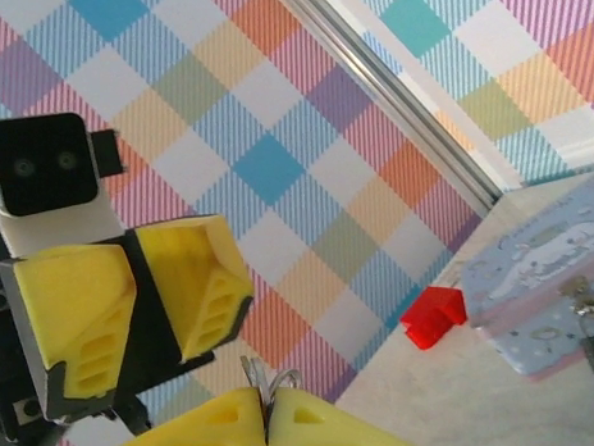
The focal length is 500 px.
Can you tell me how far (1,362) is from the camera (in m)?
0.185

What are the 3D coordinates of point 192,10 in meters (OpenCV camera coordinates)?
(-0.166, -0.337, 0.789)

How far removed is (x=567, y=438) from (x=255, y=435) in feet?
1.329

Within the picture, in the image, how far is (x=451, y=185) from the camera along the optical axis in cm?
89.5

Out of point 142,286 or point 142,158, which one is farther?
point 142,158

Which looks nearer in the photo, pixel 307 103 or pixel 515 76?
pixel 515 76

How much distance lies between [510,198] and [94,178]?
0.721m

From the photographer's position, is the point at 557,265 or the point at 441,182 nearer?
the point at 557,265

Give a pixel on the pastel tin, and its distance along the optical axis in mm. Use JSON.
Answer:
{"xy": [552, 283], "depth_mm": 423}

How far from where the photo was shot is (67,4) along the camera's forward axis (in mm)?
729

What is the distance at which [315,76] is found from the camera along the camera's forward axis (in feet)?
2.757

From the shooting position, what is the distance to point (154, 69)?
759mm

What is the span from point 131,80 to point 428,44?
446 mm

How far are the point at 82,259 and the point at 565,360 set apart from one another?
0.435m

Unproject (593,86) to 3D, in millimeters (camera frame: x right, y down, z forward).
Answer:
(354, -163, 629)

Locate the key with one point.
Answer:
(265, 382)

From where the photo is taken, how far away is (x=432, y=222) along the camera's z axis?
875mm

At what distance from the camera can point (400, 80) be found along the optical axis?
2.794 feet

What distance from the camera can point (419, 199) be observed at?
0.872 metres

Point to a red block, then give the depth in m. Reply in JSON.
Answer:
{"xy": [433, 317], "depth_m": 0.629}
